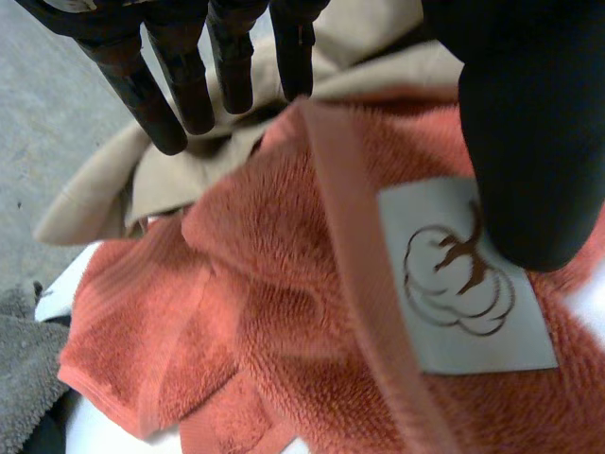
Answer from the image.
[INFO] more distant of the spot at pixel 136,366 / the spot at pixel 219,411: the spot at pixel 136,366
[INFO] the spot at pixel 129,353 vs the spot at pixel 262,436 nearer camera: the spot at pixel 262,436
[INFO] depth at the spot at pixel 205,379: 0.18m
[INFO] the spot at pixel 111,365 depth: 0.20m
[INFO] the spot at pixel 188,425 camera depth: 0.17m
